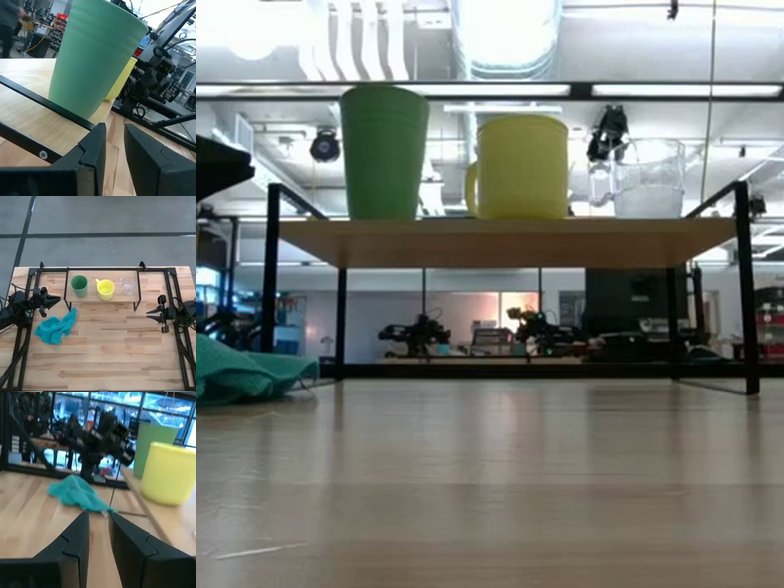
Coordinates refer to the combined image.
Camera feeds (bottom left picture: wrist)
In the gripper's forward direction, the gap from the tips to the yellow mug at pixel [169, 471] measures 7 inches.
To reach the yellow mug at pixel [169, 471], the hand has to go right.
